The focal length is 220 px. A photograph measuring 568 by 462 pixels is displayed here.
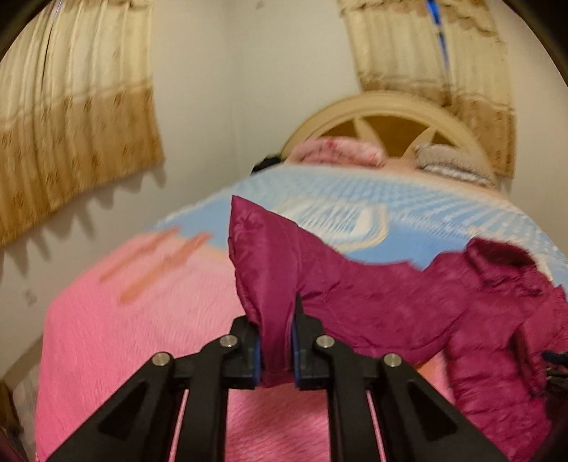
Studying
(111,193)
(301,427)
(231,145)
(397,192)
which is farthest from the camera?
(231,145)

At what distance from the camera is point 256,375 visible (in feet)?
0.21

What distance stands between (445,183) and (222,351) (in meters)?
1.22

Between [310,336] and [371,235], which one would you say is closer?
[310,336]

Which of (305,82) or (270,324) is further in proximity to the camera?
(305,82)

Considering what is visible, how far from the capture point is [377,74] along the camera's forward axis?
1.21m

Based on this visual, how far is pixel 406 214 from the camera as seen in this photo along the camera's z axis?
550mm

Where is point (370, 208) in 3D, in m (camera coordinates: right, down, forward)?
(0.241, -0.065, 0.587)

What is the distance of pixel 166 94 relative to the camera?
111.7 cm

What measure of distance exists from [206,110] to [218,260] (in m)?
1.57

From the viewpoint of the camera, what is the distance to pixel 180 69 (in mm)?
1141

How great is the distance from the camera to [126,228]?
1084 mm

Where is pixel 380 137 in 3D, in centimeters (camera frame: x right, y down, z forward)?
(70.0, -67.6, 138.7)

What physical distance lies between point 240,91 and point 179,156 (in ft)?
2.82

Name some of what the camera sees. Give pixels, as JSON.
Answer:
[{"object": "sleeve", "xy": [319, 292]}]

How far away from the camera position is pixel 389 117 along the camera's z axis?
1.29 meters

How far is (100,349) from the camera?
18.5 cm

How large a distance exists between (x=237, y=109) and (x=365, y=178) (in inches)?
57.09
